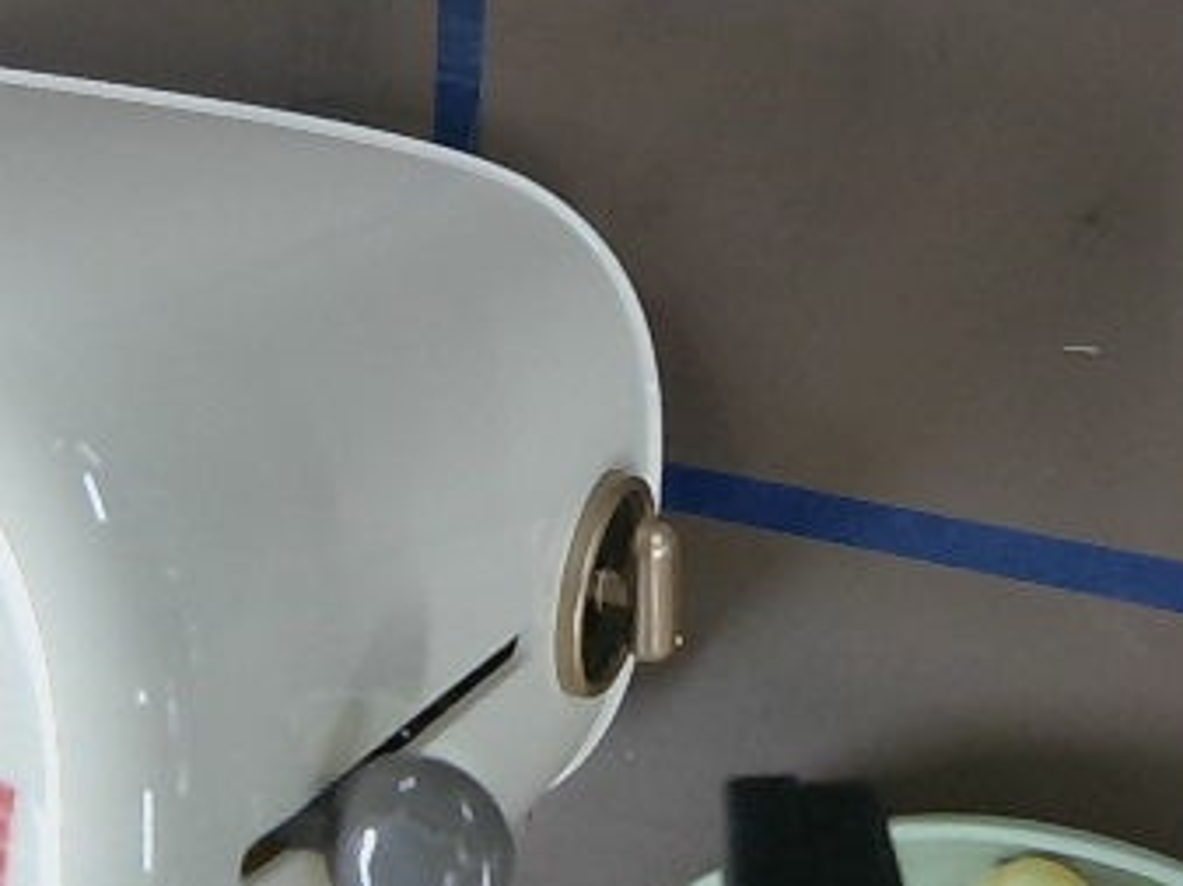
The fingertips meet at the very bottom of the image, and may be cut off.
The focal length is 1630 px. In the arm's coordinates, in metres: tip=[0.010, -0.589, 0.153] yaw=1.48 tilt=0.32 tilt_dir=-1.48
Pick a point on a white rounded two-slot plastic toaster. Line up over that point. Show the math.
White rounded two-slot plastic toaster: pixel (187, 453)
Where the gripper would land: (996, 468)
Offset right in the picture: about -0.072 m
Offset up in the picture: about 0.037 m
Picture right, in the arm's axes = (cos(yaw), sin(yaw)) = (cos(1.48), sin(1.48)) = (0.091, 0.996)
Picture up, in the arm's axes = (-sin(yaw), cos(yaw)) = (-0.996, 0.091)
Move = offset right * picture right + offset up * picture up = -0.072 * (0.091, 0.996) + 0.037 * (-0.996, 0.091) = (-0.043, -0.068) m
Target = tip + move = (0.010, -0.589) + (-0.043, -0.068) = (-0.033, -0.657) m
Distance to move = sqrt((-0.043)^2 + (-0.068)^2) = 0.080 m
Lined up already (within 0.02 m)? 0.080 >= 0.02, so no
